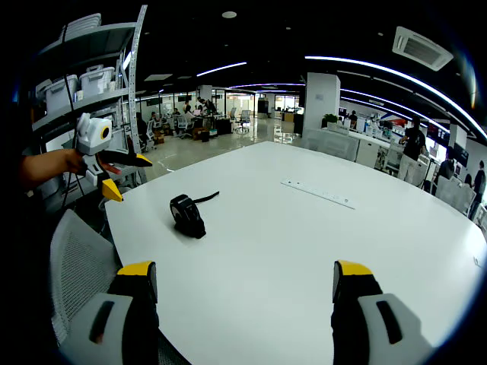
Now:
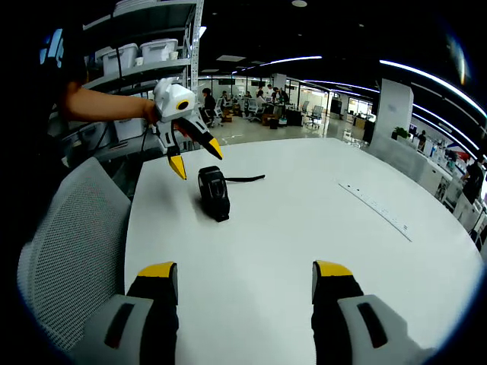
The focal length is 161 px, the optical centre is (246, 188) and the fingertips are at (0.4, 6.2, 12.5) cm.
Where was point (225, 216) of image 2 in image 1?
[203, 232]
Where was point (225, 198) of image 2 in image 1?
[199, 219]
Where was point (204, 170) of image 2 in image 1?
[175, 200]
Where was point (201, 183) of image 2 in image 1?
[176, 211]
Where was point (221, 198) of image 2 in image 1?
[196, 220]
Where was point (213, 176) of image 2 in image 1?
[186, 203]
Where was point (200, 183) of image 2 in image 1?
[174, 211]
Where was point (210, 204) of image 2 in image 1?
[185, 226]
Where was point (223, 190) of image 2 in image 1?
[196, 212]
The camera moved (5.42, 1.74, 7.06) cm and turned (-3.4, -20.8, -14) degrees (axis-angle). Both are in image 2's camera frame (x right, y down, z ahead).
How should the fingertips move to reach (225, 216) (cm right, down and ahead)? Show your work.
In image 1: (203, 232)
Lens distortion: too large to triangulate
Depth by eye ~ 30.7 cm
Right of the camera ~ -4.1 cm
Down from the camera ~ 5.5 cm
Offset = (right, down, depth) - fingertips = (-4.1, 5.5, 30.7) - (0.4, 6.2, 12.5) = (-4.5, -0.7, 18.2) cm
Would closing now pinch that exact spot? no
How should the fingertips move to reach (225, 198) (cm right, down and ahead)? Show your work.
In image 1: (199, 219)
Lens distortion: too large to triangulate
Depth by eye ~ 30.2 cm
Right of the camera = (x - centre x) * depth / focal length = (225 - 246) * 30.2 / 161 = -3.9 cm
Down from the camera = (y - centre y) * depth / focal length = (198 - 188) * 30.2 / 161 = 1.9 cm
Offset = (right, down, depth) - fingertips = (-3.9, 1.9, 30.2) - (0.4, 6.2, 12.5) = (-4.3, -4.3, 17.7) cm
Would closing now pinch that exact spot? no
